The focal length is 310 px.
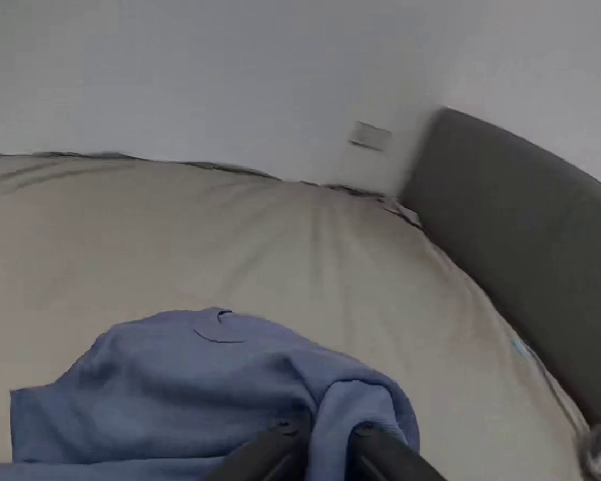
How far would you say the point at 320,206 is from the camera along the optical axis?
1.067 metres

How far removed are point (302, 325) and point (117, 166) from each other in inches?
33.17

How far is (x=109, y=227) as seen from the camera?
643mm

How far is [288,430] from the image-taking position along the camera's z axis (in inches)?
3.34

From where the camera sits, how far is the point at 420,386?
0.494 m

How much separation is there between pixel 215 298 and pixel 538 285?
0.842 metres

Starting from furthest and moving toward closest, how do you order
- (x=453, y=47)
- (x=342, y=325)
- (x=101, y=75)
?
1. (x=453, y=47)
2. (x=101, y=75)
3. (x=342, y=325)

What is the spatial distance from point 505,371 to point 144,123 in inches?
52.18

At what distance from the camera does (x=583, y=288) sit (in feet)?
1.823

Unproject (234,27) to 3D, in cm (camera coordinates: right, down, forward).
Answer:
(-22.9, -70.9, 86.1)

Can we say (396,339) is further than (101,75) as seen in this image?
No

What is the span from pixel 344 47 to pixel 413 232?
29.33 inches

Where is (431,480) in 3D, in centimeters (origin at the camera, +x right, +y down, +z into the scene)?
(3.1, 5.8, 5.4)

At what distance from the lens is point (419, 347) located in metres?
0.585

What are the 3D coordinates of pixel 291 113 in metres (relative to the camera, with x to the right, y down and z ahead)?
(-0.041, -0.473, 1.085)

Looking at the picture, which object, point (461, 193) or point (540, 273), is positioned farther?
point (461, 193)

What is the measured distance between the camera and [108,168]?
90.0 cm

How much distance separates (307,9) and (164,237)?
0.873 meters

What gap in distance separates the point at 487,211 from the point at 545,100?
18.08 inches

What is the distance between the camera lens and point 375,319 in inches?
24.64

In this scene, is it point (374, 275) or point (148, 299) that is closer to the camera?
point (148, 299)

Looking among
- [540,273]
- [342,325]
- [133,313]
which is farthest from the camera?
[540,273]

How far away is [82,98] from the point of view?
831 mm
